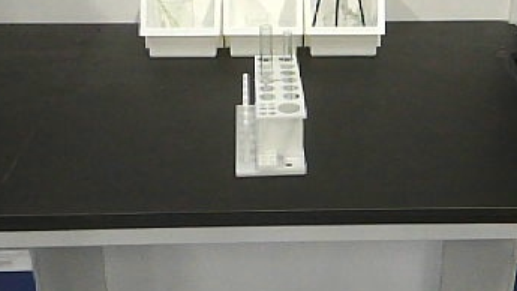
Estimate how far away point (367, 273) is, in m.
1.461
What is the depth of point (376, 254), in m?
1.436
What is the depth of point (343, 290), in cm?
147.8
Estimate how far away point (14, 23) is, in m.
1.633
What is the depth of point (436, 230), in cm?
100.0
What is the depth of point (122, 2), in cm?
159.6
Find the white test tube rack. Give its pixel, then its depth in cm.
(270, 132), 105.3 cm
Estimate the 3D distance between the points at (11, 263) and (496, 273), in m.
0.711
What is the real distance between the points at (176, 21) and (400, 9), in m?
0.486
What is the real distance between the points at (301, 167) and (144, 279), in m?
0.572
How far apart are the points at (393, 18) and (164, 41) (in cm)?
51.2
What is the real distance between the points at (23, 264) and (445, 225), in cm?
58.4
